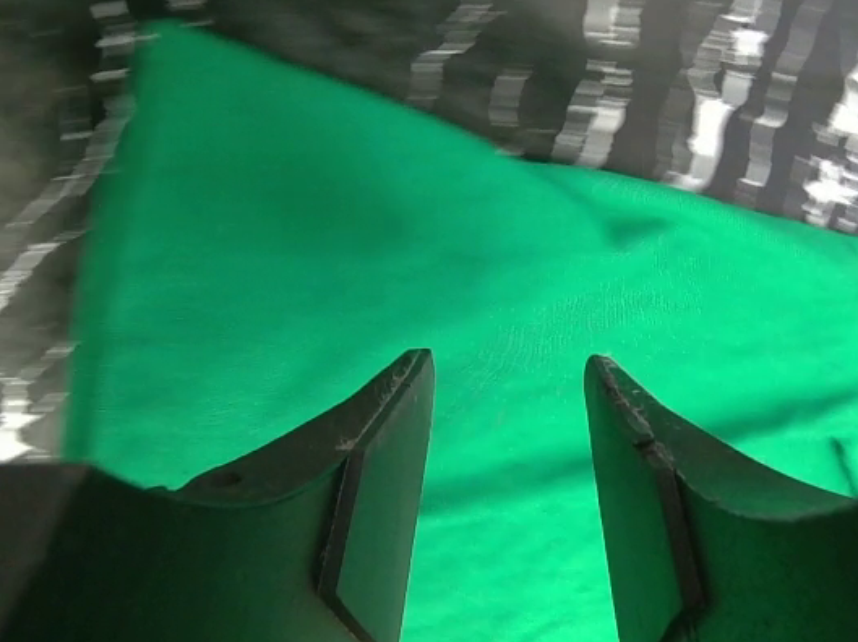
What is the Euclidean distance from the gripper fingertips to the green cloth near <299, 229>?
approx. 0.060m
